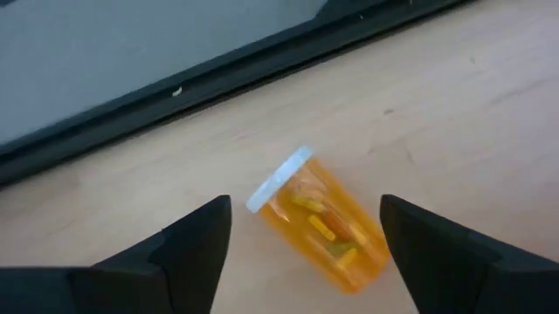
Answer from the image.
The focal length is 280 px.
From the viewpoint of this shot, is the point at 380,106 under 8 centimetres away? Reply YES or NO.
NO

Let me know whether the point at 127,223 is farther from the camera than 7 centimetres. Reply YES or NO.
YES

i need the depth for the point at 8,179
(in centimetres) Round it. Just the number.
17

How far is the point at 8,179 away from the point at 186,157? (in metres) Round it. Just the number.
0.11

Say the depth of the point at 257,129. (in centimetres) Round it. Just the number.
17

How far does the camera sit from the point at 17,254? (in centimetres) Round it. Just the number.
18

